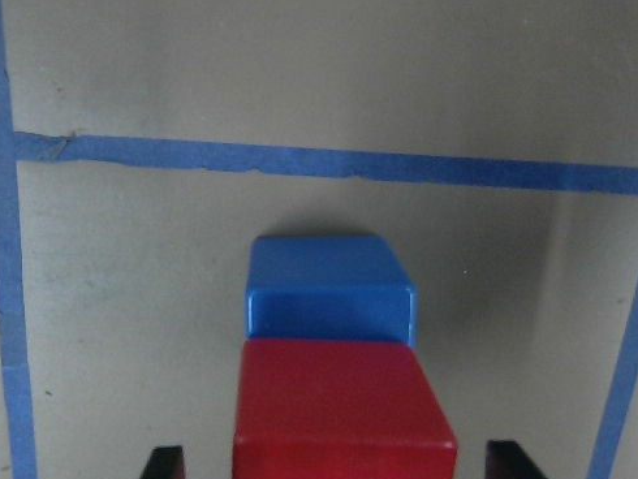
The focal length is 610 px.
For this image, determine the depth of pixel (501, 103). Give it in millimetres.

207

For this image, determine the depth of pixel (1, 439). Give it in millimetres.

231

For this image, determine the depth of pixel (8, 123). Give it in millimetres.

197

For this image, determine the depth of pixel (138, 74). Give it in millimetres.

196

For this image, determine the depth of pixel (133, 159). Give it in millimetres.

203

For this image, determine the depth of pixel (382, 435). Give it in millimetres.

134

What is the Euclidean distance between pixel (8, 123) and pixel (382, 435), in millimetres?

156

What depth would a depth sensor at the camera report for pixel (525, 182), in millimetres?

216

